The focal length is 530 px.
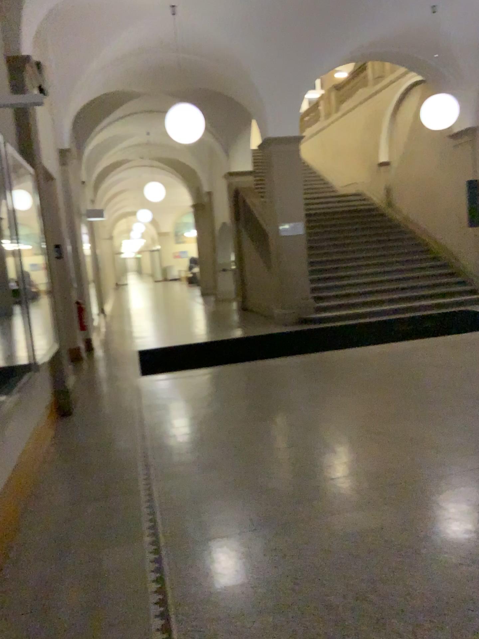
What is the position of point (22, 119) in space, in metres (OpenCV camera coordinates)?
(-1.90, -1.70, 4.71)

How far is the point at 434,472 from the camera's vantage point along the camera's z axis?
10.3 ft

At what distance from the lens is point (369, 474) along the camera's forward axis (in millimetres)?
3174

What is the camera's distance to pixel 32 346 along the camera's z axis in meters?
3.60

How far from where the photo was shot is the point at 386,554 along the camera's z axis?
2355mm

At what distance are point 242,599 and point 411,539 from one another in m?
0.85

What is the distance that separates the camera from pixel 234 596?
2.15 meters

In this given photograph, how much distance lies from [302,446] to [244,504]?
0.91m

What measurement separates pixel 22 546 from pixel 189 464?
3.85 feet

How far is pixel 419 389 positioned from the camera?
4.84 m

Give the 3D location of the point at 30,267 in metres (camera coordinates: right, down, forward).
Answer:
(-1.39, -0.30, 3.56)

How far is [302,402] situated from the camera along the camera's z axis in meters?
4.93

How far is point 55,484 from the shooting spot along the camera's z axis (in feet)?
11.2

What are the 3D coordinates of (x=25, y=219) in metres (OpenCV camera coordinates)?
(-1.44, -0.63, 3.60)

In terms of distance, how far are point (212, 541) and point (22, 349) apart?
166cm

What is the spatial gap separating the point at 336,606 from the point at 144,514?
4.06 ft

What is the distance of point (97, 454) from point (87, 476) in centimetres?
40

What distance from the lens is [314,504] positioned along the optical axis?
286 centimetres
